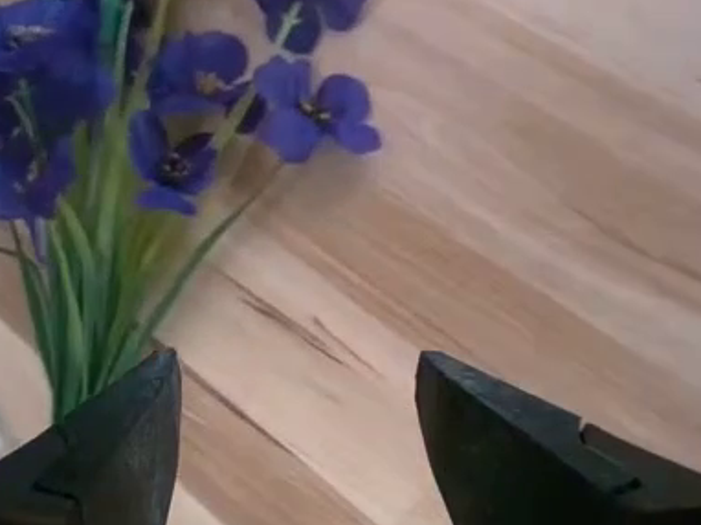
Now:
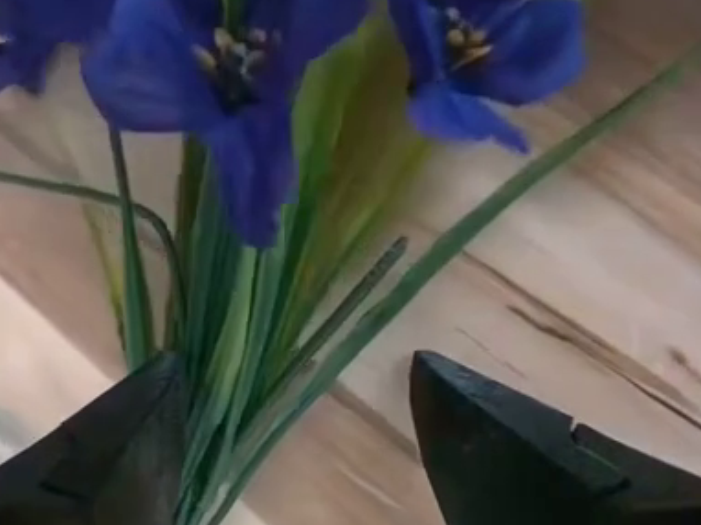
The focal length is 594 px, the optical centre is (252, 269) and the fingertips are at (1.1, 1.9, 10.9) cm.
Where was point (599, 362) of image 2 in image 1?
[285, 326]
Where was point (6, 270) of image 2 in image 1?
out of view
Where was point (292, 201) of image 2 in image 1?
[106, 248]
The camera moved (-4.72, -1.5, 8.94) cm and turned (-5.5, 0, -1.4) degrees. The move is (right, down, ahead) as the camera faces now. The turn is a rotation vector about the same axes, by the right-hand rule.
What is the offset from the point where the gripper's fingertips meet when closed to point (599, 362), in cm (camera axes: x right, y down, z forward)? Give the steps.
Same point in image 1: (285, 326)
Lens distortion: small
Without the rotation = (285, 326) rotated by (5.5, 0, 1.4) degrees = (284, 270)
Parallax in x = 284 - 599 = -315 px
Pixels from centre = 284 - 252 = 32 px
Depth = (focal length · move right - pixels from centre · move ahead) / parallax = (594 · (-4.72) - 32 · 8.94) / (-315) = (-2803.68 - 286.08) / (-315) = -3089.76 / (-315) = 9.8 cm
Right of the camera = (x - centre x) · depth / focal length = (599 - 252) · 9.8 / 594 = 5.7 cm
Down from the camera = (y - centre y) · depth / focal length = (362 - 269) · 9.8 / 594 = 1.5 cm
Offset = (right, down, depth) - fingertips = (5.7, 1.5, 9.8) - (1.1, 1.9, 10.9) = (4.6, -0.4, -1.1) cm
Would the fingertips close on that exact spot? maybe
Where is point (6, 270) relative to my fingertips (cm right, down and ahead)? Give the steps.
Same point in image 1: out of view, so can't triangulate
Depth ≈ 15.8 cm
Right of the camera = (x - centre x) · depth / focal length = (6 - 252) · 15.8 / 594 = -6.5 cm
Down from the camera = (y - centre y) · depth / focal length = (270 - 269) · 15.8 / 594 = 0.0 cm
Offset = (right, down, depth) - fingertips = (-6.5, 0.0, 15.8) - (1.1, 1.9, 10.9) = (-7.6, -1.9, 4.9) cm
Would the fingertips close on that exact spot? no
